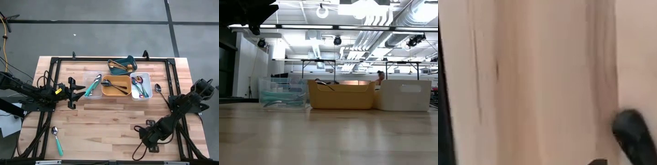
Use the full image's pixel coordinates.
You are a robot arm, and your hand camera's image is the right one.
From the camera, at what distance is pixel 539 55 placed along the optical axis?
18.2 cm

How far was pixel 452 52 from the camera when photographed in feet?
0.67

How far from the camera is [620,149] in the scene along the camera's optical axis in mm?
171

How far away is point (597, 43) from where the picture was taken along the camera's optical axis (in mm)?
168

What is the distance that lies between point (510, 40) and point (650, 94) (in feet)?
0.25

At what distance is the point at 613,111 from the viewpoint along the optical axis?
0.556 feet

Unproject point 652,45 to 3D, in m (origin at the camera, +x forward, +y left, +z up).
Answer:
(0.157, -0.048, 0.017)

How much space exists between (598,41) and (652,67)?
0.03 m

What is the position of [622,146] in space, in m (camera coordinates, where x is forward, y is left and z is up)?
(0.167, -0.037, -0.031)

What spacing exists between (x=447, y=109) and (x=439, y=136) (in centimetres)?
1.7

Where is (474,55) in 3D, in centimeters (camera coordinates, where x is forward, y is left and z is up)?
(19.7, 3.7, 1.4)

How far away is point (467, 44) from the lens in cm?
19.8

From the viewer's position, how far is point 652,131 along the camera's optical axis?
163 millimetres

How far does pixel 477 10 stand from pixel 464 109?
5.4cm

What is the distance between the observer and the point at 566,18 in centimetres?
17.3

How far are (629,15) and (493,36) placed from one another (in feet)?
0.23

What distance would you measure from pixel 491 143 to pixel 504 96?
2.9 centimetres

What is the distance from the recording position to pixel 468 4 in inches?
7.64
